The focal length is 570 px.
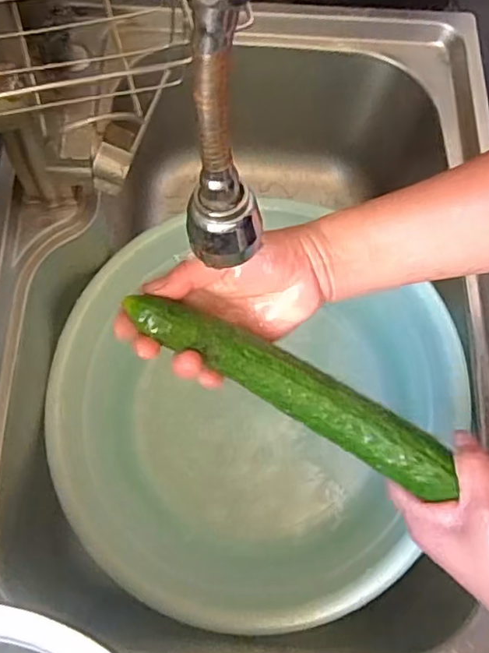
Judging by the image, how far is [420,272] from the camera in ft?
1.21

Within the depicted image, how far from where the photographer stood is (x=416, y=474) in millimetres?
359

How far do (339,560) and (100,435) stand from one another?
9.90 inches

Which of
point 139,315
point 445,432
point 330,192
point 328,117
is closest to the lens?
point 139,315

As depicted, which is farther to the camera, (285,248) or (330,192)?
(330,192)

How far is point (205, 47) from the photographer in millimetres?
199

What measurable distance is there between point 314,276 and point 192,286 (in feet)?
0.26

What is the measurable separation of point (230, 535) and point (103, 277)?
11.14 inches

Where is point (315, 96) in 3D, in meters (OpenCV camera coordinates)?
(0.080, -0.262, 0.648)

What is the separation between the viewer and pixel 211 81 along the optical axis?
0.21 meters

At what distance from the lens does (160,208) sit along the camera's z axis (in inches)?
28.70

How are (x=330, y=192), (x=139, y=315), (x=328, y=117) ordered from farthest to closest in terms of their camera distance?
(x=330, y=192) → (x=328, y=117) → (x=139, y=315)

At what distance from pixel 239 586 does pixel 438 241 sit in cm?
32.9

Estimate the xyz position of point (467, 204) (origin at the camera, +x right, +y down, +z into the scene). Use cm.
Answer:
(13.2, -7.3, 34.8)

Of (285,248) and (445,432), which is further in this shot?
(445,432)

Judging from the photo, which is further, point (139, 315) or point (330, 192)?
point (330, 192)

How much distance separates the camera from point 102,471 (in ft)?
1.82

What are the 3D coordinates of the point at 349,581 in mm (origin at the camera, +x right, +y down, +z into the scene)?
(83, 206, 475)

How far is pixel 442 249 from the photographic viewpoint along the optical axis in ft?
1.17

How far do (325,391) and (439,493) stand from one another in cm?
9.1

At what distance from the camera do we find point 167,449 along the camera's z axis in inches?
23.30

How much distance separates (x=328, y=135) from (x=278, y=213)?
176mm

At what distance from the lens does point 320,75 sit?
0.62m
